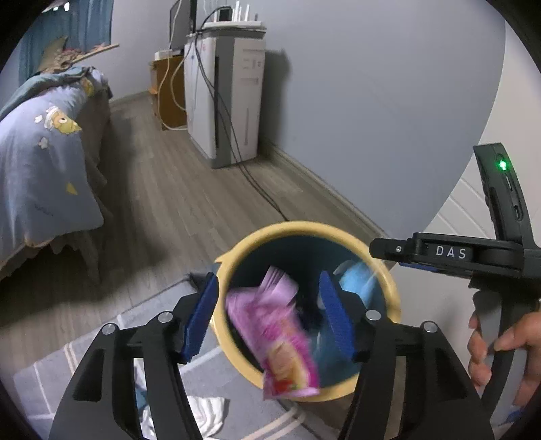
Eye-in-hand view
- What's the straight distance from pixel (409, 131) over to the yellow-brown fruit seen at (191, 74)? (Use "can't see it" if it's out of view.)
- can't see it
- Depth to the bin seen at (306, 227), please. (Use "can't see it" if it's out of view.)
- 32.6 cm
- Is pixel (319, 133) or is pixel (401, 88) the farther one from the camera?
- pixel (319, 133)
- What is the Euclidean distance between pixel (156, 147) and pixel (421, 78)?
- 123.0 cm
